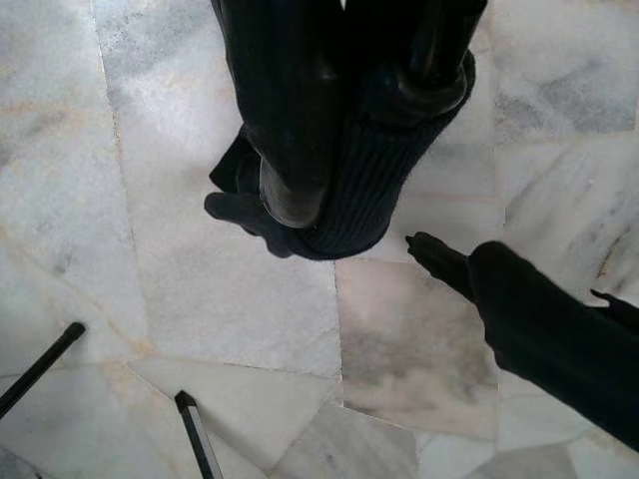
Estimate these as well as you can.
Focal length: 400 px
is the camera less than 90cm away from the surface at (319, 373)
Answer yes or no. Yes
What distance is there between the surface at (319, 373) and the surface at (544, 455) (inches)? 20.6in
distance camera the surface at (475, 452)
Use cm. 79.7cm
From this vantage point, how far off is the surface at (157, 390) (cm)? 68.7cm
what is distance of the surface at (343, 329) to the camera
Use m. 0.696m
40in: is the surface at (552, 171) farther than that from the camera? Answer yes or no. No
